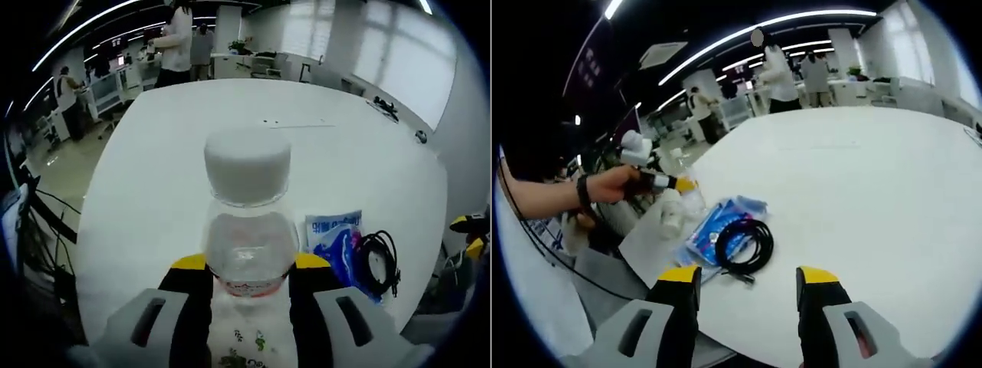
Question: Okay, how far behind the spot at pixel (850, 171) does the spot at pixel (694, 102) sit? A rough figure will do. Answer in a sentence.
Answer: The depth of the spot at pixel (694, 102) exceeds that of the spot at pixel (850, 171) by 263 cm.

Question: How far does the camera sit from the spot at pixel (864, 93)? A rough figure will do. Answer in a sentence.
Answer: From where the picture was taken, the spot at pixel (864, 93) is about 206 cm away.

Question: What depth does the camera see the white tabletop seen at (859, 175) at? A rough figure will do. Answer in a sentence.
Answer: Along the camera's viewing axis, the white tabletop seen at (859, 175) is 32 cm out.

